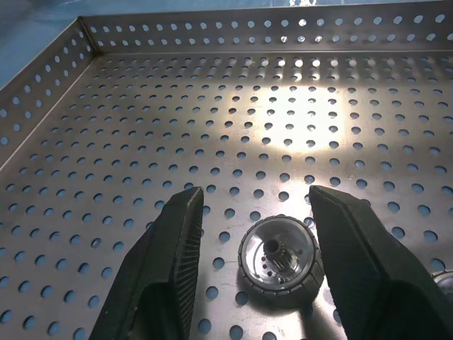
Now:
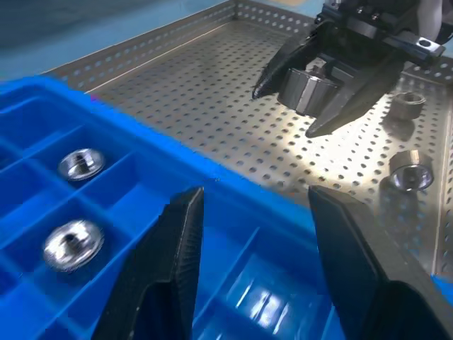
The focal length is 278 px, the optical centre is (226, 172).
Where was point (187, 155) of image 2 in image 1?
out of view
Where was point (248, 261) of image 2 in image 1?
out of view
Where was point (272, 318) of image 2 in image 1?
out of view
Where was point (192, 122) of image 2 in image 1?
out of view
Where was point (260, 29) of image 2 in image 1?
[146, 59]
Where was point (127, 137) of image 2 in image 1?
out of view
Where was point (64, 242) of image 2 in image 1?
out of view
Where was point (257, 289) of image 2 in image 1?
out of view
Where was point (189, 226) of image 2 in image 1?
on the gripper
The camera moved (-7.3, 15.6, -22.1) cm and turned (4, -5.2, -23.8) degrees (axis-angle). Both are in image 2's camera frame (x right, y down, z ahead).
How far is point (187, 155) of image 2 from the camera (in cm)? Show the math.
Same point in image 1: out of view, so can't triangulate
Estimated depth ≈ 18.5 cm
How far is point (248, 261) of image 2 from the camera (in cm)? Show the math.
Same point in image 1: out of view, so can't triangulate
Estimated depth ≈ 18.7 cm
